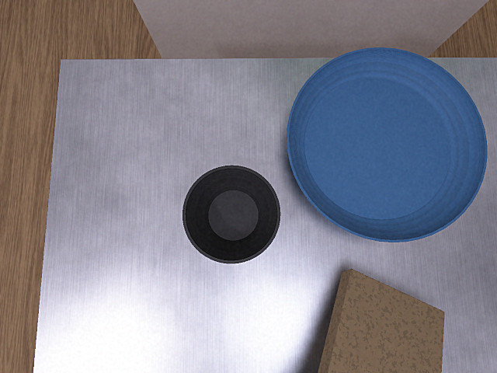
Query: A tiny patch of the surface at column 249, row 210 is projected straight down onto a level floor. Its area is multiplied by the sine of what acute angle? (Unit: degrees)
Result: 90 degrees
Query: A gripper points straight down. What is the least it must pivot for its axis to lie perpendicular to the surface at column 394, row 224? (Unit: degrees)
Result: 36 degrees
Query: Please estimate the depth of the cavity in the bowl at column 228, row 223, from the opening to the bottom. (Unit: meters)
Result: 0.045m
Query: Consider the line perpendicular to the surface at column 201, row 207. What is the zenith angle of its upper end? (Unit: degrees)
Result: 66 degrees
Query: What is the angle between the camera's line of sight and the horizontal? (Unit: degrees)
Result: 82 degrees
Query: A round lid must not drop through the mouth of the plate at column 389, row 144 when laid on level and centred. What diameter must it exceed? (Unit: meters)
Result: 0.233m
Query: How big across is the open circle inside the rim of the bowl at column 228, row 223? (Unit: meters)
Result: 0.098m
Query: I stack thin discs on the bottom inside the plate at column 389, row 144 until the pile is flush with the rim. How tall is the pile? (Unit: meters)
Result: 0.026m
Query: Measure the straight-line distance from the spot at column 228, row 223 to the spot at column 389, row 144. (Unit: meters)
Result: 0.227m
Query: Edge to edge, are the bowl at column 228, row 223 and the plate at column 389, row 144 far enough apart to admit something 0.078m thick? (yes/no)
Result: No
